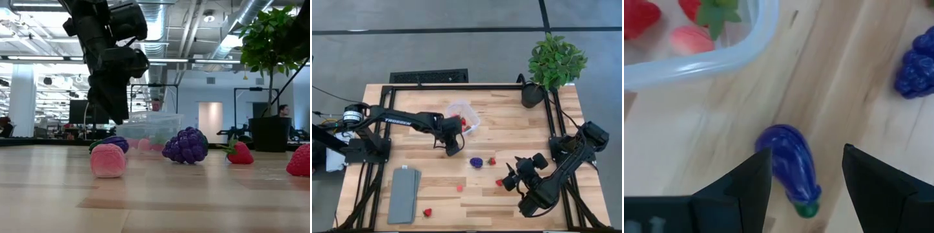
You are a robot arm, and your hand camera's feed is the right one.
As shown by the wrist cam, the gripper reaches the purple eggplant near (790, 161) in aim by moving down.
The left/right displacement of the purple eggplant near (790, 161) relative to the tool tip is 0.8 centimetres to the left.
